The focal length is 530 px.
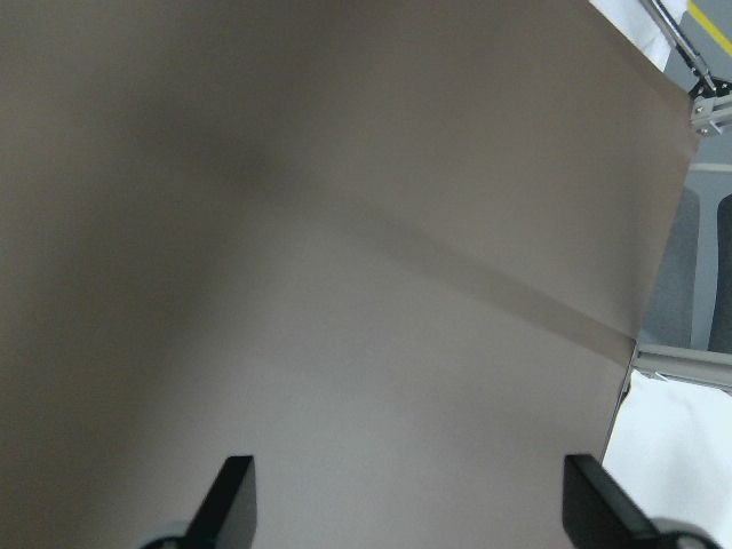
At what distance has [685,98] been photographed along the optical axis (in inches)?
25.53

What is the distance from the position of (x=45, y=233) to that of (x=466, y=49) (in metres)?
0.385

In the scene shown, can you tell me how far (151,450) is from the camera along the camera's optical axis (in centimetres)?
36.8

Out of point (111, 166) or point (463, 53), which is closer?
point (111, 166)

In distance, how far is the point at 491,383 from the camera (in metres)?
0.506

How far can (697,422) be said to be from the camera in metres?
0.725

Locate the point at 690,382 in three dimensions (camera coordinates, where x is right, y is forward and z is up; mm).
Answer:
(361, 591, -123)

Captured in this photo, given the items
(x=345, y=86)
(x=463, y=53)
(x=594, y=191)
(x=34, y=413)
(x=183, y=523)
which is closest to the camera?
(x=34, y=413)

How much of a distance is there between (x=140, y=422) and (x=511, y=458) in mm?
343

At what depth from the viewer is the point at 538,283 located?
535 millimetres

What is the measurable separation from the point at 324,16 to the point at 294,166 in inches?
4.96

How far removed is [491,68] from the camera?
1.679ft

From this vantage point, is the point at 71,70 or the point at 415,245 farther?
the point at 415,245

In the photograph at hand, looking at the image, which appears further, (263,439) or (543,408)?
(543,408)

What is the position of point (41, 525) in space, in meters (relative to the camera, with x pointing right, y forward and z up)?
(-0.209, 0.337, -0.162)

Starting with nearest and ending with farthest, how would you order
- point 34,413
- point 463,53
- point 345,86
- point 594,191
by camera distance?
point 34,413 < point 345,86 < point 463,53 < point 594,191

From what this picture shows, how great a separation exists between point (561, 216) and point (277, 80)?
0.318 metres

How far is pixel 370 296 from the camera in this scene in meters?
0.448

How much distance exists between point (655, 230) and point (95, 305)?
1.931ft

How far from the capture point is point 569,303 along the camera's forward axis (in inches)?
21.84

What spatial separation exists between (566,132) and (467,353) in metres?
0.260

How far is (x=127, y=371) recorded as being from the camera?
14.25 inches

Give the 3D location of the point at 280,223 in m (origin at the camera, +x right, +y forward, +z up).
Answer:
(-0.068, 0.414, 0.038)
